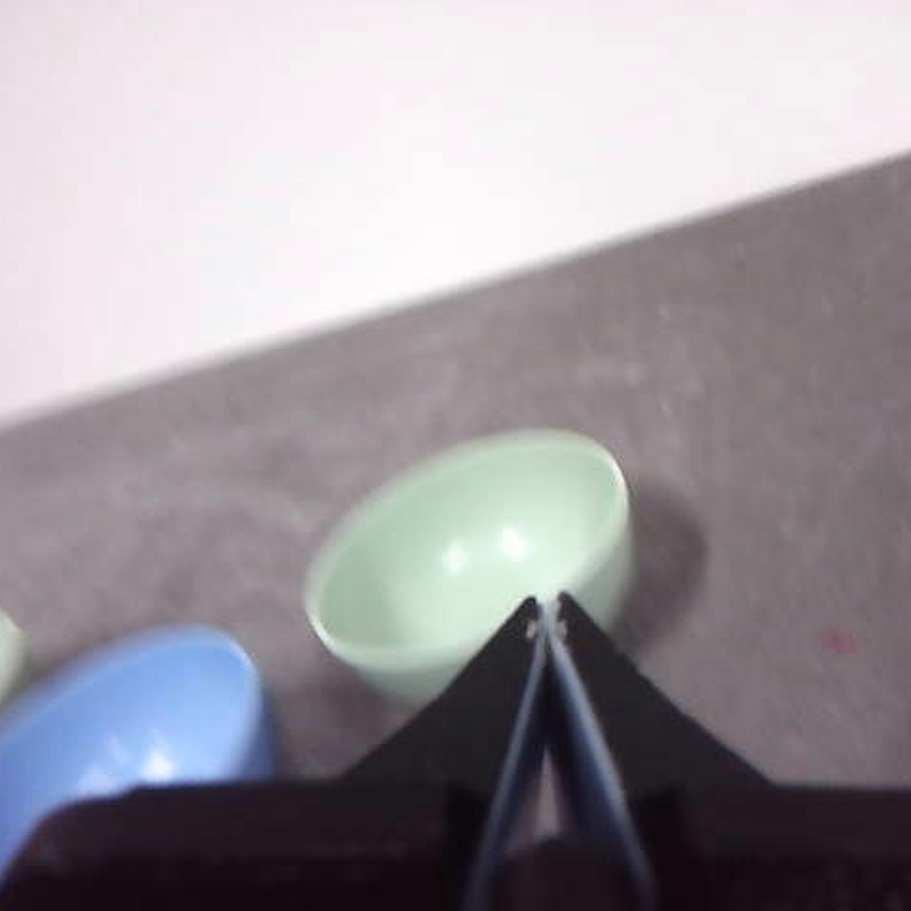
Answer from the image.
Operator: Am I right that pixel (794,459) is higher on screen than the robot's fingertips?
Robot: Yes.
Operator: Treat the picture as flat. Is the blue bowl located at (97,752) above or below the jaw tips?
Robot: The blue bowl located at (97,752) appears below the jaw tips in the picture.
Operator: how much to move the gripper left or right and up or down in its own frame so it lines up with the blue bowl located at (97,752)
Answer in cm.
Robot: Move the gripper 18.7 centimeters to the left and 17.3 centimeters down.
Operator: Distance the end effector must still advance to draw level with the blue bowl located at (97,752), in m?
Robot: 0.173 meters more.
